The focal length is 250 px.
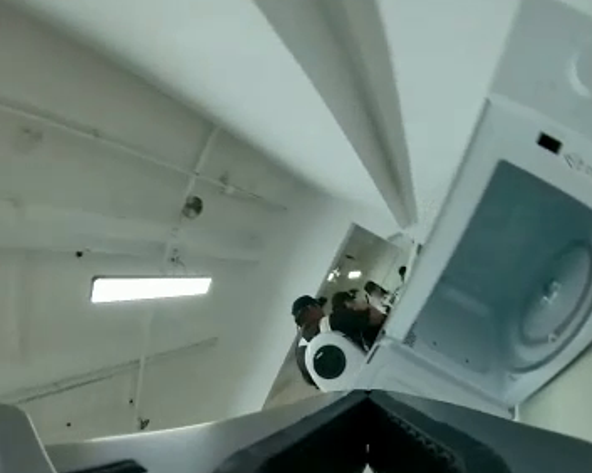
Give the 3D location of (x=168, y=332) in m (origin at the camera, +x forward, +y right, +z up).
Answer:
(3.262, -1.750, -1.216)

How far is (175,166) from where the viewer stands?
219.6 cm

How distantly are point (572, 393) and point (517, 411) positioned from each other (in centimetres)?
10.8

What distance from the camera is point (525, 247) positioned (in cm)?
33.3

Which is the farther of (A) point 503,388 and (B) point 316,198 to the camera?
(B) point 316,198

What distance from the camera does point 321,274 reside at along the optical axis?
3.42m

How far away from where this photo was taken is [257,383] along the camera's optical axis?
12.150ft

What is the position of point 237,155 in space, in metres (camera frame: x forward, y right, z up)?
(2.683, -0.620, 0.833)

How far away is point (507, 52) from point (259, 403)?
4.58 metres

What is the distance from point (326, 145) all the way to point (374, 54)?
1.923 ft

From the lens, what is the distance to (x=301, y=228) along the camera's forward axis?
3.62 m

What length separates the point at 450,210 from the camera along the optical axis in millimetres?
225

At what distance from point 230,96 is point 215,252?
231.5 centimetres

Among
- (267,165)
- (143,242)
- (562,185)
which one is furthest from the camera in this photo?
(267,165)

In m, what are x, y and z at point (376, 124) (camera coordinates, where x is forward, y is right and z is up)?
(1.048, 0.330, 0.502)

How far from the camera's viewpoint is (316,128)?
3.381 feet

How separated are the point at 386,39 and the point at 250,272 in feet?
11.91

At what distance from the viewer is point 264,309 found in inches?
147.69

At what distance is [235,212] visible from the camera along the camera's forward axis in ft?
10.63

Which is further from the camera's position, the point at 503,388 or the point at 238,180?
the point at 238,180

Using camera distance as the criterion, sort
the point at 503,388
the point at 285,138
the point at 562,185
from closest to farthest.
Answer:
the point at 562,185, the point at 503,388, the point at 285,138

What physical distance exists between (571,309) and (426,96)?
0.71 m

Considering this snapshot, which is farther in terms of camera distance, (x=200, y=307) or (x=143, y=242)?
(x=200, y=307)
